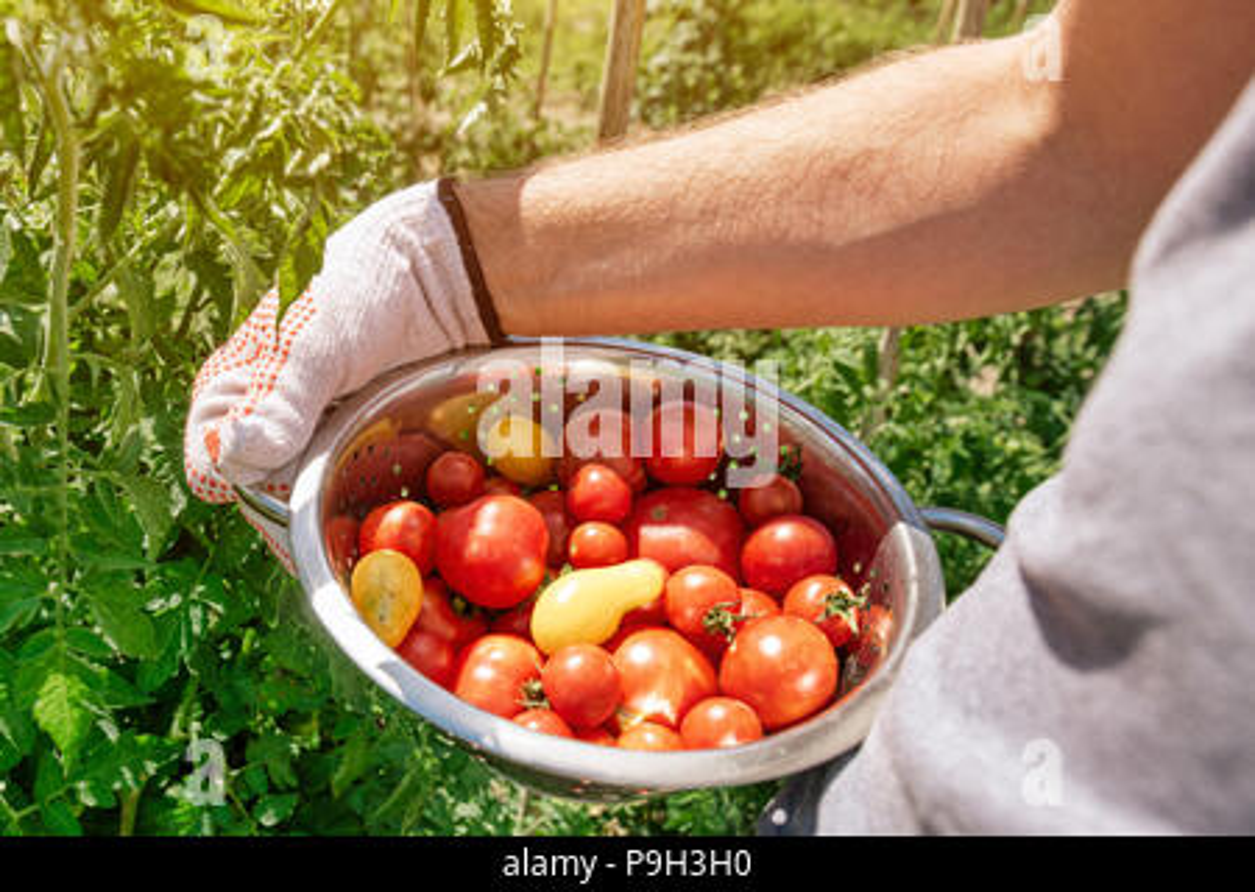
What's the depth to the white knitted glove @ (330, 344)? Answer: 0.531 metres, roughly.
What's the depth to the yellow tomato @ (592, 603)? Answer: 0.559 metres, roughly.
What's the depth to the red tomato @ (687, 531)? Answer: 0.594 metres, roughly.
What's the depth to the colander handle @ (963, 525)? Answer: 0.544 metres, roughly.
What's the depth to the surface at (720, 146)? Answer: 0.565 metres, roughly.
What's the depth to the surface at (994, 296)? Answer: 0.563 metres, roughly.
